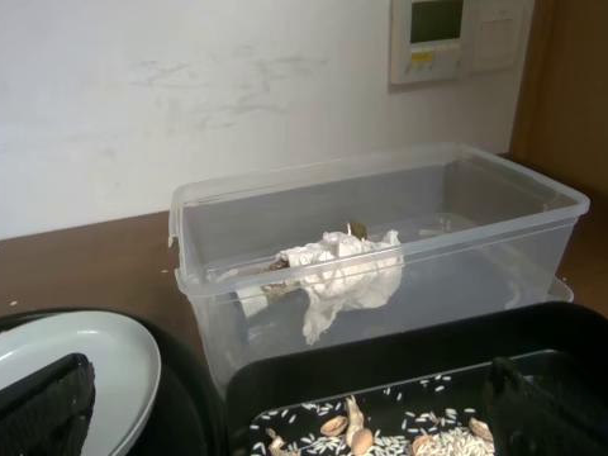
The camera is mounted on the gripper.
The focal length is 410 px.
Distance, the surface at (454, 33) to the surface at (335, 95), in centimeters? 20.5 cm.
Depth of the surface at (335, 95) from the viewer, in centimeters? 61.7 cm.
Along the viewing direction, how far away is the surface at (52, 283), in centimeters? 45.9 cm.
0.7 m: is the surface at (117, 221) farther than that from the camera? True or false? False.
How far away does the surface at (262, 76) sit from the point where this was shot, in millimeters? 573 mm.
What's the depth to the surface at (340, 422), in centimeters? 28.0 cm.
